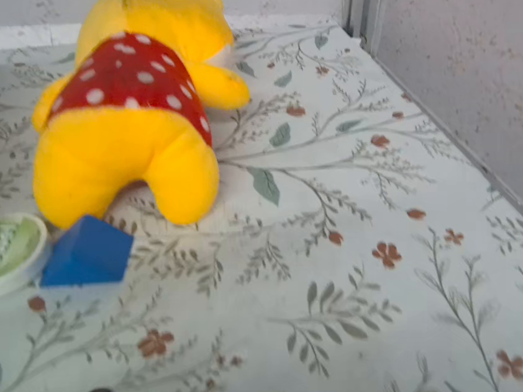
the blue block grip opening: 1.6 in.
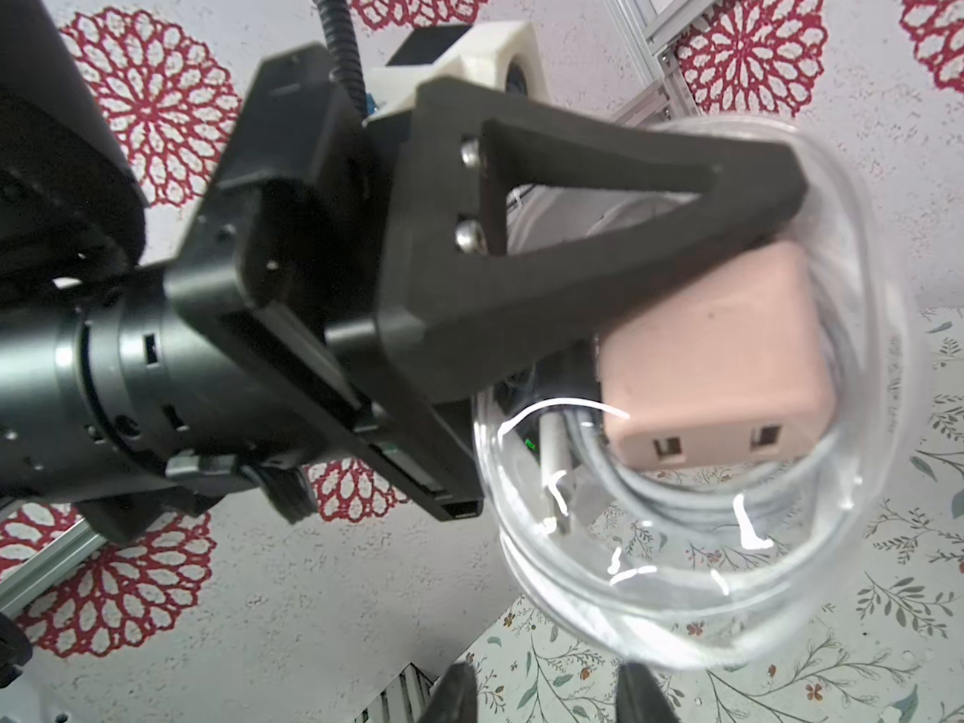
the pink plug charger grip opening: 1.5 in.
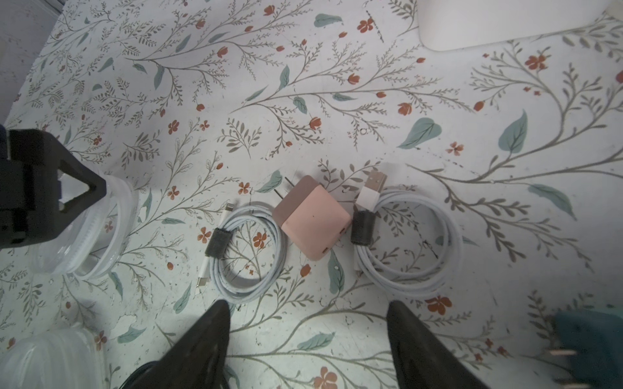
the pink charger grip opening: 1.9 in.
